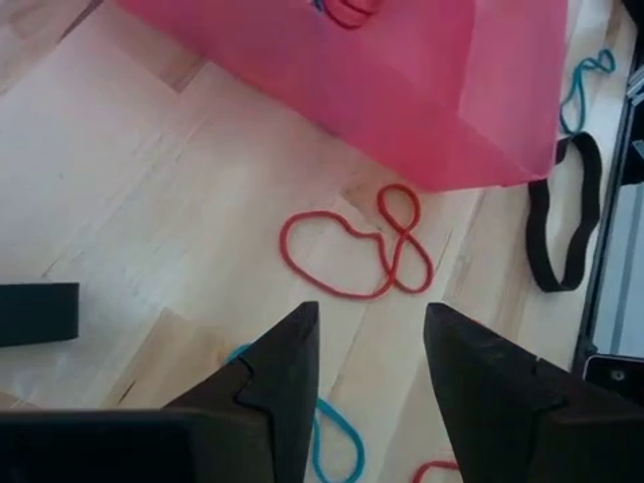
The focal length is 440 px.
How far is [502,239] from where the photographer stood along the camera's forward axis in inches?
11.55

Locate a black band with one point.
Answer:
[562,213]

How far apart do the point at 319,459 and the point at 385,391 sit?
0.048 m

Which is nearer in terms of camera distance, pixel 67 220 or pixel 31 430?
pixel 31 430

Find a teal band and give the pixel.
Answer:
(334, 436)

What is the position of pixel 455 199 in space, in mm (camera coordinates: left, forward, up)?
(-85, 274, 27)

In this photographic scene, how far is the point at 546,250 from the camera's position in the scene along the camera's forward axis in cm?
29.5

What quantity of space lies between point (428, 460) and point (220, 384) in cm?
20.7

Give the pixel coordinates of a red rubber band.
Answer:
[358,248]

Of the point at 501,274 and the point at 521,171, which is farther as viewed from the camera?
the point at 501,274

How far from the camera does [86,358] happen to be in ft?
0.518

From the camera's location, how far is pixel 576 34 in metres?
0.395

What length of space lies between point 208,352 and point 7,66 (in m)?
0.129

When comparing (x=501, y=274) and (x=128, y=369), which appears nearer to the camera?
(x=128, y=369)

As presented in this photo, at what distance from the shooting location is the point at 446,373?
0.090 m

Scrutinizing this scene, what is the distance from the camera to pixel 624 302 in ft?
6.610

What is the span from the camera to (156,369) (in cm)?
16.9

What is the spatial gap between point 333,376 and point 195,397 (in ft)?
0.508

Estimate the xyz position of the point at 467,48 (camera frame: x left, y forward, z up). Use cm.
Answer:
(-10.2, 30.1, 13.5)

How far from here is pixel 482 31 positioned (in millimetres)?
304
